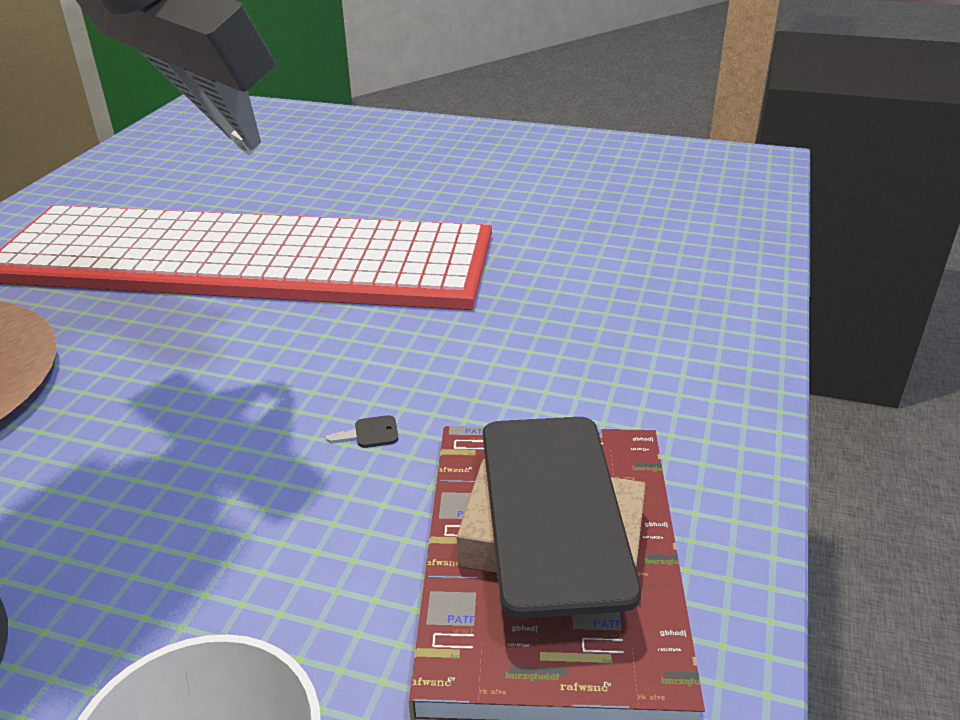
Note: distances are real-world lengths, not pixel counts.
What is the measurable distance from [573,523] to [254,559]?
18.7 centimetres

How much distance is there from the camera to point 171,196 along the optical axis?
90.7cm

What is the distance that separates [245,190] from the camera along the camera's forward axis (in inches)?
36.08

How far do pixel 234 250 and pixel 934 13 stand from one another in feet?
13.068

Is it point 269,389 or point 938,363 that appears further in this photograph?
point 938,363

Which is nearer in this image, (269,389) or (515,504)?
(515,504)

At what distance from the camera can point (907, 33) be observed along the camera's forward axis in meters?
3.569

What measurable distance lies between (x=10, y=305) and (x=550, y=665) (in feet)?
1.754

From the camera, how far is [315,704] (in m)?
0.315

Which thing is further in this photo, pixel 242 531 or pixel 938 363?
pixel 938 363

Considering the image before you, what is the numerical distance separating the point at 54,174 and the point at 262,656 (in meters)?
0.792

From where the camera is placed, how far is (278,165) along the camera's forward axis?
968 mm

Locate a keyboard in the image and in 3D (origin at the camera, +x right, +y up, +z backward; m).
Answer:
[251,256], at (-0.198, 0.090, -0.766)

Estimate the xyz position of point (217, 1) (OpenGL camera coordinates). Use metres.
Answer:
(-0.133, 0.182, -0.448)

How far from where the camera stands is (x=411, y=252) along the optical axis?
0.767 m

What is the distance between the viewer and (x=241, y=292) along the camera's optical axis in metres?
0.738

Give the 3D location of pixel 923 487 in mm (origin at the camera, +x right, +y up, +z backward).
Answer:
(729, -210, -1453)

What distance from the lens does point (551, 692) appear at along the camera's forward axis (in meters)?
0.415
